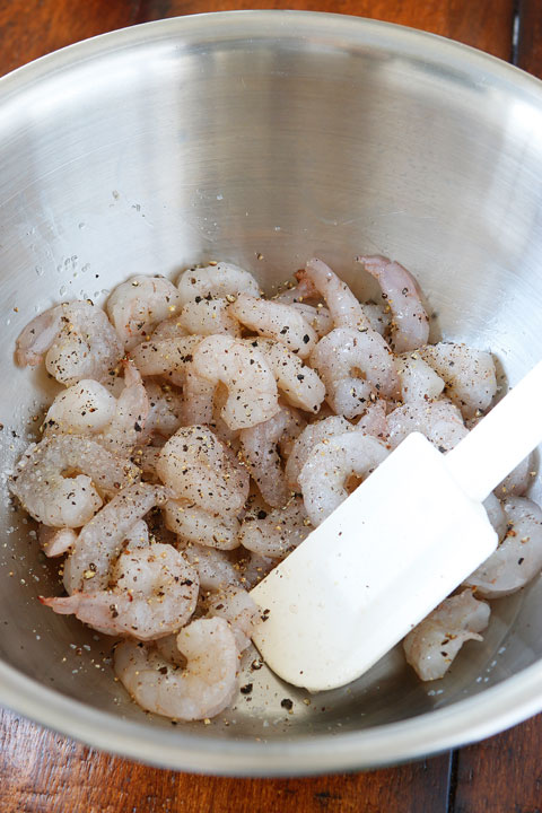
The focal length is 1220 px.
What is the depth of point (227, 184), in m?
0.549
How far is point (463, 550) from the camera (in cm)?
43.5
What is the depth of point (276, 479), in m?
0.503
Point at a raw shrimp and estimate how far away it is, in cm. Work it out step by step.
Pixel: (138, 595)
Edges: (54, 611), (197, 578)
Span in the image = sqrt((197 - 54)^2 + (611 - 578)^2) = 147 px
Physical span ≈ 5.3 cm
Distance from the camera = focal length * physical span / span in the image = 1220 * 5.3 / 147 = 44.0 cm
